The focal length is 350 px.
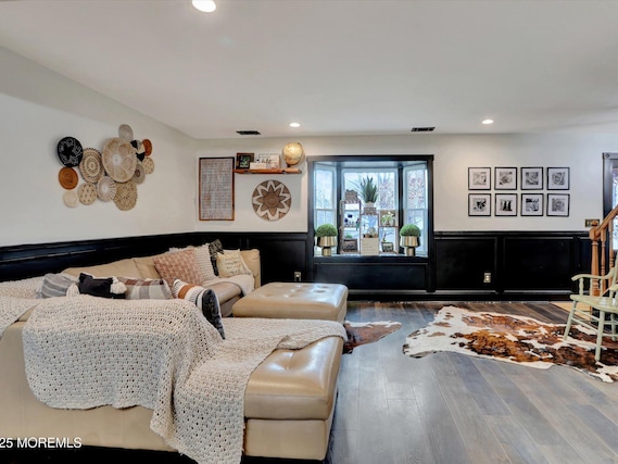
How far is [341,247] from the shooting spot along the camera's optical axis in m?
5.44

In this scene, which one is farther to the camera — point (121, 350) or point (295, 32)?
point (295, 32)

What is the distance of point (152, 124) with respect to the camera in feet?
13.8

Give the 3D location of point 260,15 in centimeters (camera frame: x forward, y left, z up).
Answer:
(203, 28, 125)

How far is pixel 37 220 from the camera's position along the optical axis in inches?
109

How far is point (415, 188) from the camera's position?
5331 millimetres

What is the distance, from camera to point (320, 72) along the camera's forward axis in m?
2.80

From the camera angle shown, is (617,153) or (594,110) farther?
(617,153)

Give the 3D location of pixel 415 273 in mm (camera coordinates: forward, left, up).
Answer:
(4983, -1536, -594)

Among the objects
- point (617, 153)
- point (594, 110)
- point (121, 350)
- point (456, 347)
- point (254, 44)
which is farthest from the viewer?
point (617, 153)

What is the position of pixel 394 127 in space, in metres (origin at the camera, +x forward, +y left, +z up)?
(4.54, -1.13, 1.36)

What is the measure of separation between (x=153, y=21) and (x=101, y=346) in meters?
1.83

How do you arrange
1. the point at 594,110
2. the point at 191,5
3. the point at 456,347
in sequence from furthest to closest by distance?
the point at 594,110
the point at 456,347
the point at 191,5

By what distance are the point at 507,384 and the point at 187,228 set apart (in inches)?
167

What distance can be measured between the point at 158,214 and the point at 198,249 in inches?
27.8

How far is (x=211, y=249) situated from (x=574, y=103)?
14.2ft

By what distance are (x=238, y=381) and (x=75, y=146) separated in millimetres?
2693

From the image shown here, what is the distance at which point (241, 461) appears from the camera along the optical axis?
166cm

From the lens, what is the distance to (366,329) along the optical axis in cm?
369

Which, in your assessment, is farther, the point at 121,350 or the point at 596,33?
the point at 596,33

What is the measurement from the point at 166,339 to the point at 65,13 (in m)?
1.95

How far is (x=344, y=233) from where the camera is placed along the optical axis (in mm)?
5496

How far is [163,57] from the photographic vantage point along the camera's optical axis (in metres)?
2.57
